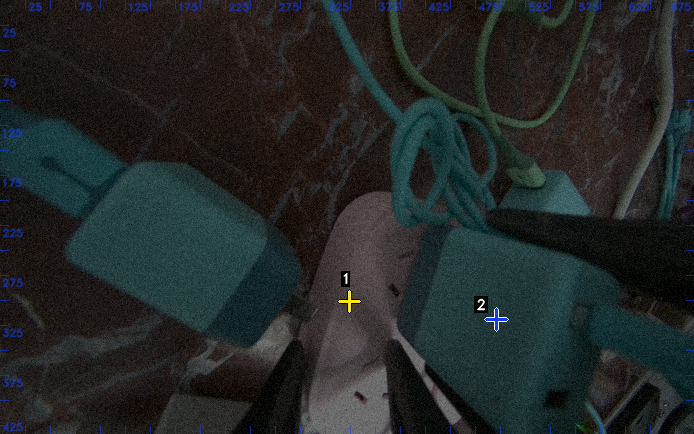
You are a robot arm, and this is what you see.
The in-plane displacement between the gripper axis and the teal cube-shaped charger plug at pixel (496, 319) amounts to four centimetres right and four centimetres up.
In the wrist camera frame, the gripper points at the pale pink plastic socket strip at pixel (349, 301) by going up.
